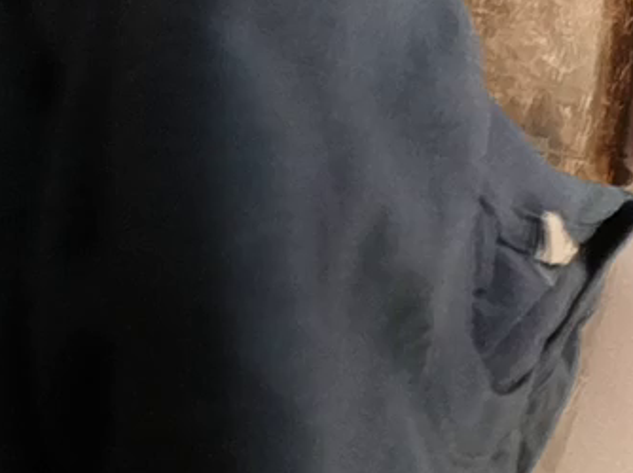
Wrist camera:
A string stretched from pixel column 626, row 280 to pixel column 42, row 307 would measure 748 mm.
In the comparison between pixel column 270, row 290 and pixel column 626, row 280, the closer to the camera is pixel column 270, row 290.
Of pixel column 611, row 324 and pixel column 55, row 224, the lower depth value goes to pixel column 55, row 224.
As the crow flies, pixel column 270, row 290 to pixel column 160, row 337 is 13 mm.
